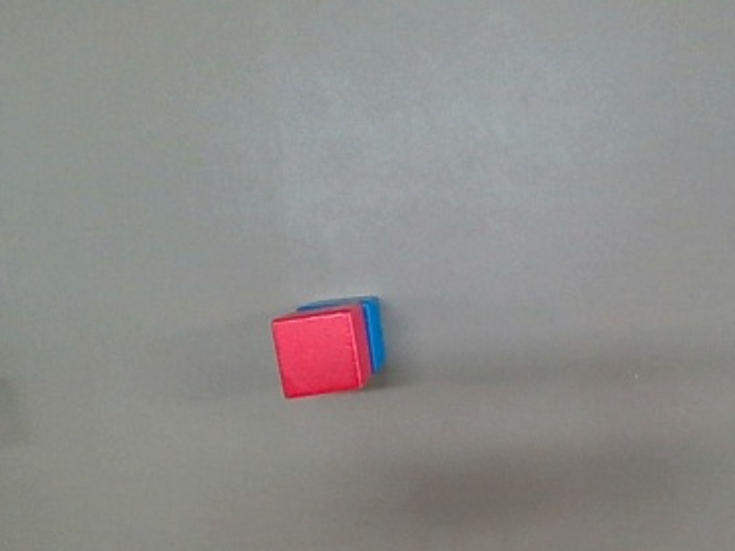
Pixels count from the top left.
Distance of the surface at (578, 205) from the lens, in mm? Roughly 535 millimeters from the viewpoint.
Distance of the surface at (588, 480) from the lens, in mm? Roughly 544 millimeters from the viewpoint.
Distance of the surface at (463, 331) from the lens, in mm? Roughly 552 millimeters from the viewpoint.
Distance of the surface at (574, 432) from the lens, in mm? Roughly 544 millimeters from the viewpoint.
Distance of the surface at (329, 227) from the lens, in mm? Roughly 563 millimeters from the viewpoint.
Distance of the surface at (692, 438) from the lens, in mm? Roughly 531 millimeters from the viewpoint.
